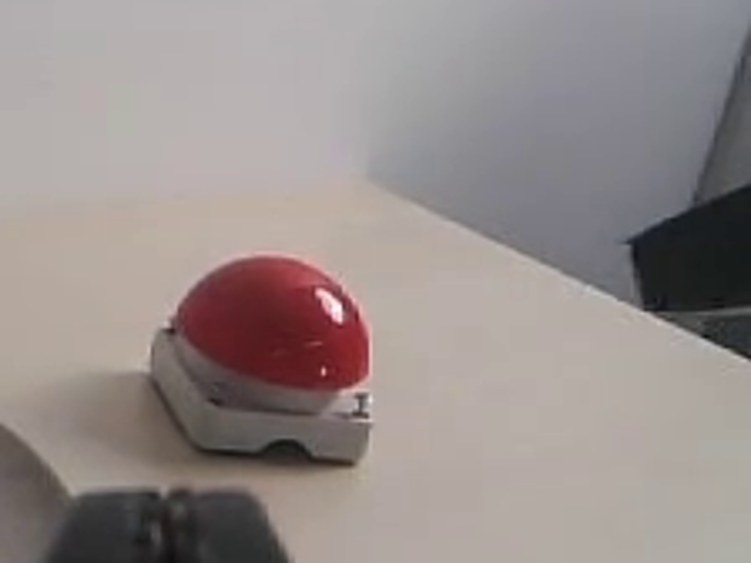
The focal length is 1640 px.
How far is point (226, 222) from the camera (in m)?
1.058
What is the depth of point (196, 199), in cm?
108.9
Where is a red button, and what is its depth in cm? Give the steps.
Position in the image: (276, 320)
Endpoints: (181, 306), (367, 333)
Apparent size = √((367 − 181)² + (333 − 306)²) = 188 px
Physical size ≈ 8.4 cm
Distance from the camera = focal length × physical size / apparent size = 1640 × 8.4 / 188 = 73.3 cm
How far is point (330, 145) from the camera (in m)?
1.170
